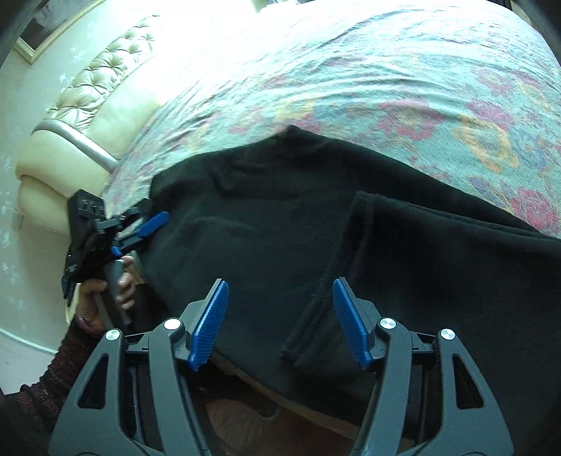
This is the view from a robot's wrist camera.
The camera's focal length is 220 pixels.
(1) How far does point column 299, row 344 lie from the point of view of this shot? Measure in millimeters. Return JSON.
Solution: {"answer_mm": 136}
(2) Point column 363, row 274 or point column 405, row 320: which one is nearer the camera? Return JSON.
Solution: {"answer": "point column 405, row 320"}
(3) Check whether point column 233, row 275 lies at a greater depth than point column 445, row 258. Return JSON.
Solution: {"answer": true}
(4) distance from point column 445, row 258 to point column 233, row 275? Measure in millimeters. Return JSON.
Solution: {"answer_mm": 181}
